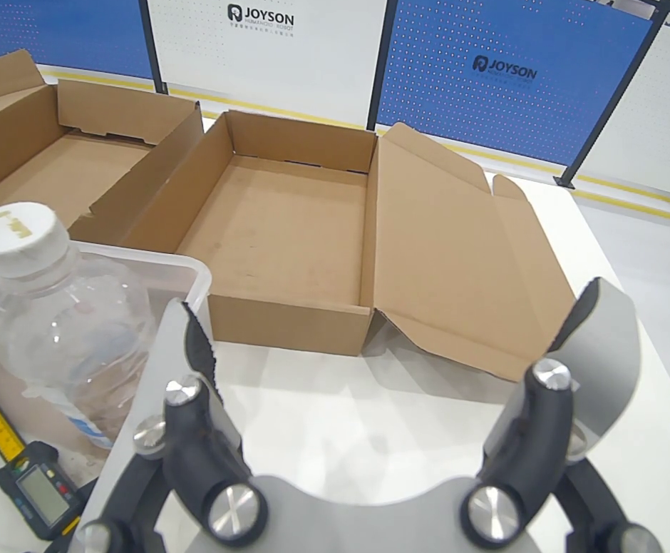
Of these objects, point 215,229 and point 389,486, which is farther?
point 215,229

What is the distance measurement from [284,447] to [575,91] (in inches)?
102.54

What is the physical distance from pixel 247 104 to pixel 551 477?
275.9 centimetres

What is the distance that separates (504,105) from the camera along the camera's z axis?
2098 mm

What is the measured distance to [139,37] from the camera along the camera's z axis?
88.60 inches

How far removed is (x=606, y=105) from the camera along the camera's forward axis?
1.941 meters

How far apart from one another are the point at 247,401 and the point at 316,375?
0.194ft

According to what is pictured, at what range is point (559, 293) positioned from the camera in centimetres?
38.8

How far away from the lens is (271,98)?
239.1 cm

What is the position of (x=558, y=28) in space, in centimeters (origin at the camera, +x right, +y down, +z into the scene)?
(125.0, -140.2, 174.6)

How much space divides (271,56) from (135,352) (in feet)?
8.166

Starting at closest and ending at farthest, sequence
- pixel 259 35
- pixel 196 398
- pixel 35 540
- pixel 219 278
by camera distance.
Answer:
pixel 196 398 < pixel 35 540 < pixel 219 278 < pixel 259 35

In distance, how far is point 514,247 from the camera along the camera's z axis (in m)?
0.437

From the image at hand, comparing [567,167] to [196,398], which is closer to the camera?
[196,398]

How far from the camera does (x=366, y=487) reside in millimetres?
241

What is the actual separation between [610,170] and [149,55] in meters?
3.283

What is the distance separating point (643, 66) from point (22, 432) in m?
2.872

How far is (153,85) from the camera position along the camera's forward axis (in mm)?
2471

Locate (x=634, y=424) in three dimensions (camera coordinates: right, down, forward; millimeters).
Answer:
(284, 141, 283)

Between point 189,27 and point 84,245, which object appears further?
point 189,27

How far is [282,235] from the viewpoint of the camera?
41.5 centimetres

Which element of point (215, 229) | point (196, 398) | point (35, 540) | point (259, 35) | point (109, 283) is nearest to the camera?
point (196, 398)

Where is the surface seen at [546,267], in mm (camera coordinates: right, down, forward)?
(275, -11, 416)
